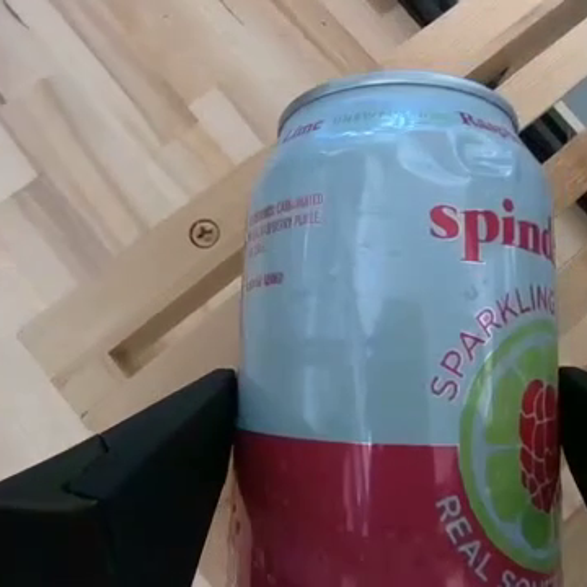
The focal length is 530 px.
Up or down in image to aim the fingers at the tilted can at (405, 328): Up.
